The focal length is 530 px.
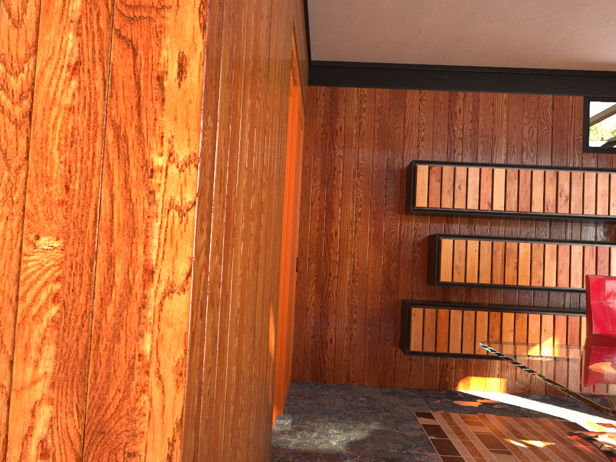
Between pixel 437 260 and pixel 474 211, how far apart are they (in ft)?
1.49

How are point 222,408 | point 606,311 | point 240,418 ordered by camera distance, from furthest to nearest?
point 606,311
point 240,418
point 222,408

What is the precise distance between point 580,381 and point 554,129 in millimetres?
3134

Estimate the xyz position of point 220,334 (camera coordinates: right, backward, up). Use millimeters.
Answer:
(-176, -1076, -209)

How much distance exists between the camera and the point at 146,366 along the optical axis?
0.82 m

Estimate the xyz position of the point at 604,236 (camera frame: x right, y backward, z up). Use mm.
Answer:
(2333, -4201, -40)

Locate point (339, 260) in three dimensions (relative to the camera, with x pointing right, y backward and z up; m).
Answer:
(0.25, -4.26, -0.23)

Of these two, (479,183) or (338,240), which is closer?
(479,183)

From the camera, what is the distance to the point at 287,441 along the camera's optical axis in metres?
2.82

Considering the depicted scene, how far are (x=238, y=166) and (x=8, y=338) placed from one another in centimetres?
57

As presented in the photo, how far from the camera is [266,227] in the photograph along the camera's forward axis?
1.83 meters

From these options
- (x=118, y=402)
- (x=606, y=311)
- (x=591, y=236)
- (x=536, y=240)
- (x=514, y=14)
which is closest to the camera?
(x=118, y=402)

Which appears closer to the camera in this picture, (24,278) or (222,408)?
(24,278)

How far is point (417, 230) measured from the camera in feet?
13.9

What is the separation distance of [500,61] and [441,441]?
9.42ft

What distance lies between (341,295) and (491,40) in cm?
217

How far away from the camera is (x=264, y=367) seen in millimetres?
1964

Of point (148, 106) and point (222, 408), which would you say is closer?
point (148, 106)

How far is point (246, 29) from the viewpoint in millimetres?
1216

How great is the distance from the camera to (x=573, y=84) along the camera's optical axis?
4272 millimetres

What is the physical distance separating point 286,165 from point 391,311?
162 centimetres

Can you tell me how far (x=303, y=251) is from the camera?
14.0 feet

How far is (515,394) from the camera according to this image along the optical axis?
4.14m
